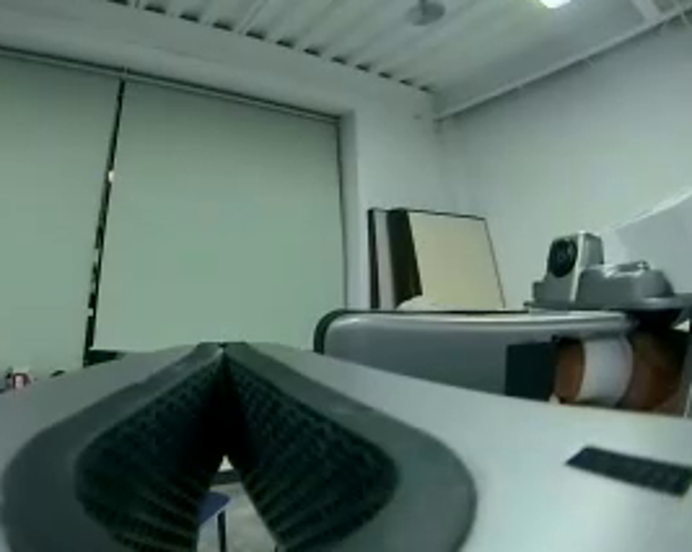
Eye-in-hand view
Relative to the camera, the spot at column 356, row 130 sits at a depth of 306.1cm.
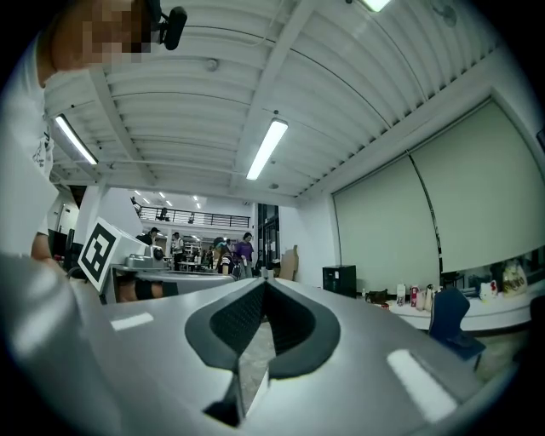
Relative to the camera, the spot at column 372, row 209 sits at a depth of 198.7cm.
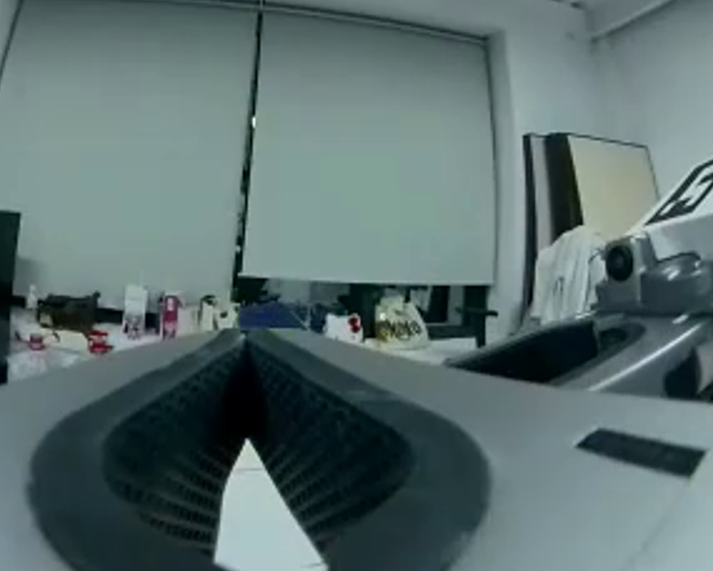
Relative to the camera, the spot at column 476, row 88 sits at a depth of 267.7cm.
